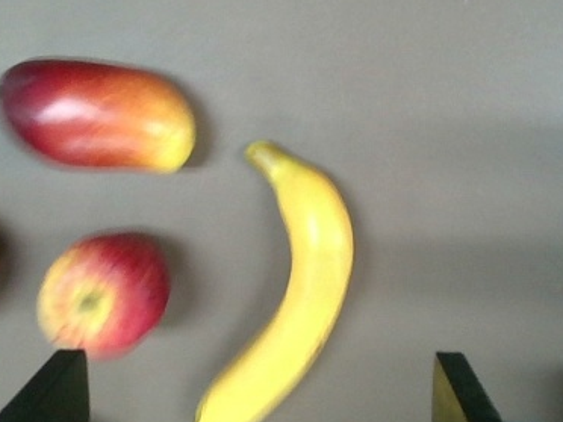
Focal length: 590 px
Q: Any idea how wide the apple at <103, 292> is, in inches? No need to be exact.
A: 3 inches, roughly.
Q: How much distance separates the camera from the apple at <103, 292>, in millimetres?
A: It's roughly 329 millimetres from the lens.
